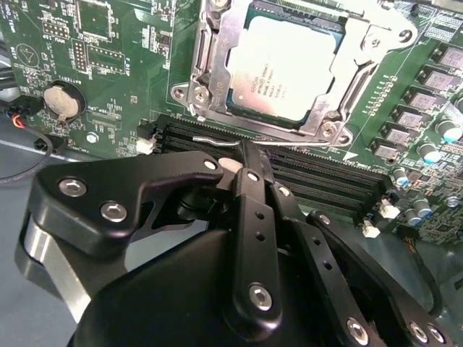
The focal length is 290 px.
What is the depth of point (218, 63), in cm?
13.7
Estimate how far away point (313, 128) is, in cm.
15.3
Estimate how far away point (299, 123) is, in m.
0.15
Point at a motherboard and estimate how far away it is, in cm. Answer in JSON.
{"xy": [95, 72], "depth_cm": 15.6}
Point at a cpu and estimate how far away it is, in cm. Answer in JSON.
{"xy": [282, 69], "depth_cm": 13.3}
